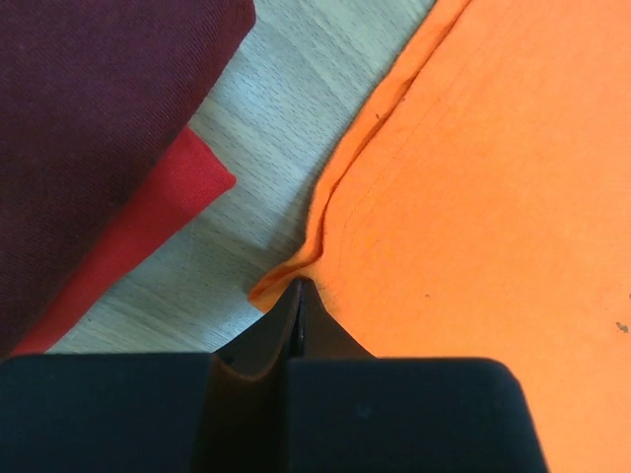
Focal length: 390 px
Prompt: Is the gap between the fingertips and the orange cloth at x=469, y=224 smaller than 40 millimeters?
(1) Yes
(2) No
Response: 2

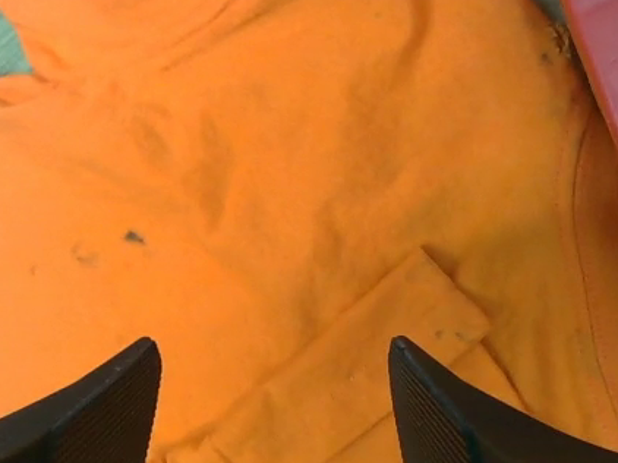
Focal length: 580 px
Prompt: Is the gap between the fingertips and the orange cloth at x=292, y=145 smaller than 50 millimeters?
(1) No
(2) Yes
Response: 1

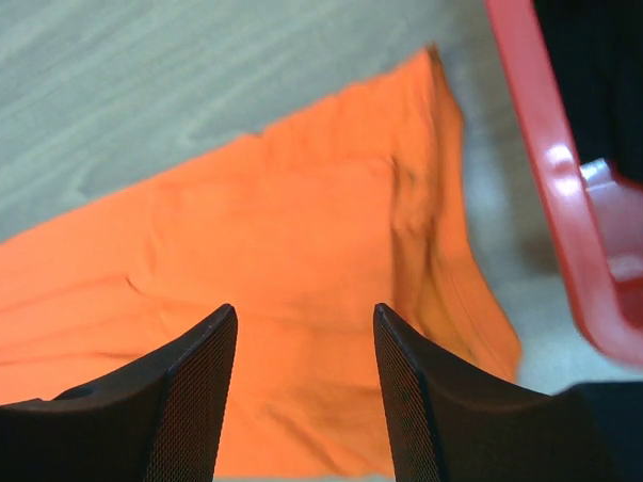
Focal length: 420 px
Prompt: Is the gap between the fingertips and the orange cloth at x=272, y=224 smaller than 300 millimeters?
(1) No
(2) Yes
Response: 2

